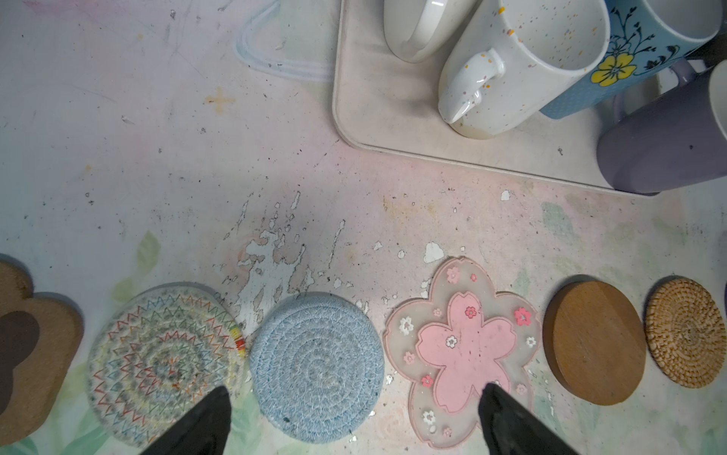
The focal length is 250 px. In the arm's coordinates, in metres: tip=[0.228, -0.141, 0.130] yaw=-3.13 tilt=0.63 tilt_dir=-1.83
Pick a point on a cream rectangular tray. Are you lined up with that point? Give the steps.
Cream rectangular tray: pixel (387, 117)
Spot straight below the gripper: (323, 333)
Gap right in the picture ~ 0.058 m
Gap up in the picture ~ 0.187 m
Picture right, in the arm's axes = (cos(yaw), sin(yaw)) = (cos(-3.13), sin(-3.13)) = (-1.000, -0.012)
Picture up, in the arm's axes = (-sin(yaw), cos(yaw)) = (0.012, -1.000)
Move = gap right * picture right + gap up * picture up = 0.058 * (-1.000, -0.012) + 0.187 * (0.012, -1.000) = (-0.056, -0.188) m
New position = tip + move = (0.228, -0.141) + (-0.056, -0.188) = (0.172, -0.329) m
Length of the move = sqrt((-0.056)**2 + (-0.188)**2) = 0.196 m
Lined up (within 0.02 m)? 0.196 >= 0.02, so no
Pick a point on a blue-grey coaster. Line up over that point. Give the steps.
Blue-grey coaster: pixel (316, 357)
Spot straight below the gripper: (323, 333)
Gap right in the picture ~ -0.005 m
Gap up in the picture ~ -0.017 m
Picture right, in the arm's axes = (cos(yaw), sin(yaw)) = (cos(-3.13), sin(-3.13)) = (-1.000, -0.012)
Picture up, in the arm's axes = (-sin(yaw), cos(yaw)) = (0.012, -1.000)
Move = gap right * picture right + gap up * picture up = -0.005 * (-1.000, -0.012) + (-0.017) * (0.012, -1.000) = (0.005, 0.017) m
New position = tip + move = (0.228, -0.141) + (0.005, 0.017) = (0.233, -0.124) m
Length of the move = sqrt(0.005**2 + 0.017**2) = 0.018 m
Lined up before the move (within 0.02 m)? 0.018 < 0.02, so yes
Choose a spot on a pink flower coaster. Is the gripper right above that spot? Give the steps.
Pink flower coaster: pixel (463, 338)
Spot straight below the gripper: (323, 333)
Gap right in the picture ~ 0.129 m
Gap up in the picture ~ -0.009 m
Picture right, in the arm's axes = (cos(yaw), sin(yaw)) = (cos(-3.13), sin(-3.13)) = (-1.000, -0.012)
Picture up, in the arm's axes = (-sin(yaw), cos(yaw)) = (0.012, -1.000)
Move = gap right * picture right + gap up * picture up = 0.129 * (-1.000, -0.012) + (-0.009) * (0.012, -1.000) = (-0.129, 0.007) m
New position = tip + move = (0.228, -0.141) + (-0.129, 0.007) = (0.099, -0.134) m
Length of the move = sqrt((-0.129)**2 + 0.007**2) = 0.129 m
Lined up (within 0.02 m)? 0.129 >= 0.02, so no
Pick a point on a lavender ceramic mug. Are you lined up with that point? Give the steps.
Lavender ceramic mug: pixel (652, 136)
Spot straight below the gripper: (323, 333)
Gap right in the picture ~ 0.296 m
Gap up in the picture ~ 0.165 m
Picture right, in the arm's axes = (cos(yaw), sin(yaw)) = (cos(-3.13), sin(-3.13)) = (-1.000, -0.012)
Picture up, in the arm's axes = (-sin(yaw), cos(yaw)) = (0.012, -1.000)
Move = gap right * picture right + gap up * picture up = 0.296 * (-1.000, -0.012) + 0.165 * (0.012, -1.000) = (-0.294, -0.169) m
New position = tip + move = (0.228, -0.141) + (-0.294, -0.169) = (-0.066, -0.310) m
Length of the move = sqrt((-0.294)**2 + (-0.169)**2) = 0.339 m
Lined up (within 0.02 m)? 0.339 >= 0.02, so no
